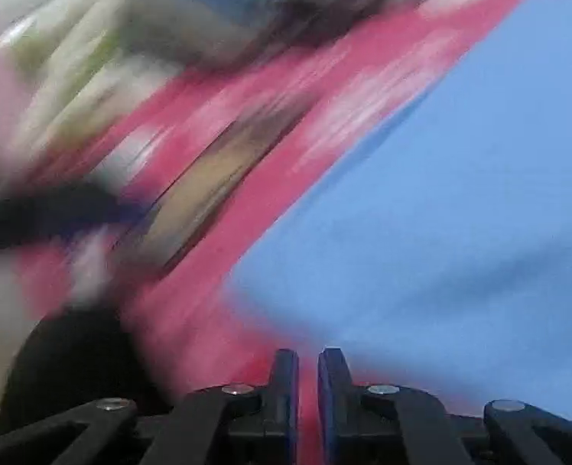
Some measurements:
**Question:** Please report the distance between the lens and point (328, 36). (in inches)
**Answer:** 21.3 inches

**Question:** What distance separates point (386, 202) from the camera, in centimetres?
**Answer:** 23.3 centimetres

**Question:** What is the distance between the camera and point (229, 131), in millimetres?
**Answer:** 425 millimetres

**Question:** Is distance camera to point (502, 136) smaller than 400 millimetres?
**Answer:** yes

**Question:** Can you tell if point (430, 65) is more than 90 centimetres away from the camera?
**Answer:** no

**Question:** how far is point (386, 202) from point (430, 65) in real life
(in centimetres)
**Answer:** 15.4 centimetres

